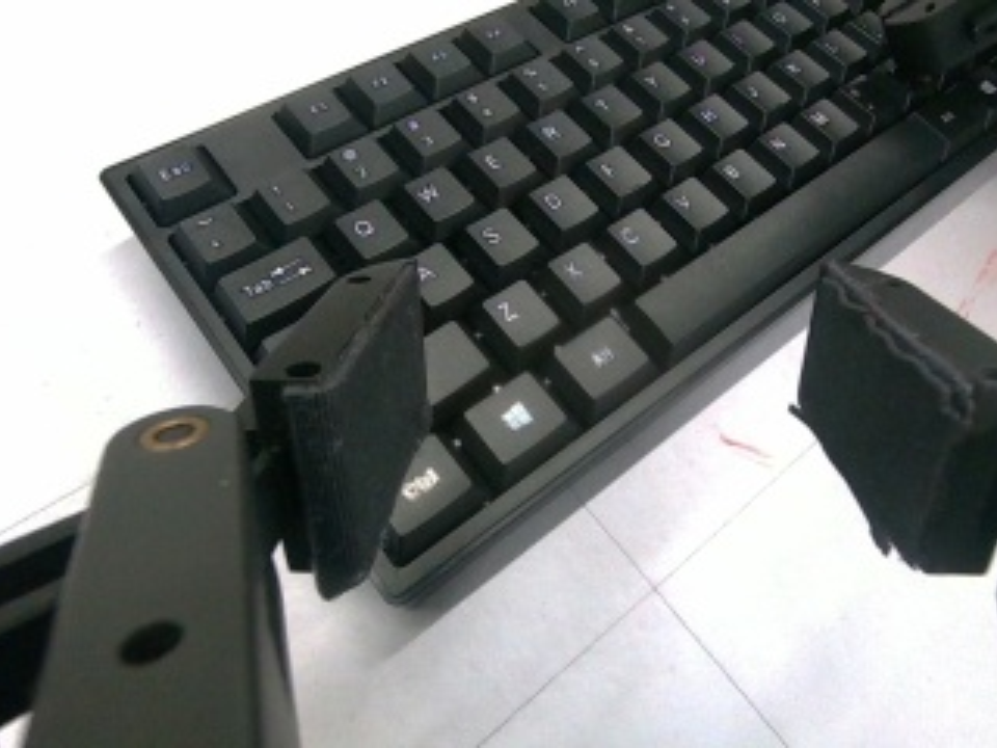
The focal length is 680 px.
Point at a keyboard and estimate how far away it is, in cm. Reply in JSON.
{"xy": [618, 160], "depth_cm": 17.6}
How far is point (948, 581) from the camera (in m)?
0.15
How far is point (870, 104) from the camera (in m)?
0.20
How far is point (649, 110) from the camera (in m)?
0.19
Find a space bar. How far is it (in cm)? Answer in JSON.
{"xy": [752, 263], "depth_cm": 16.7}
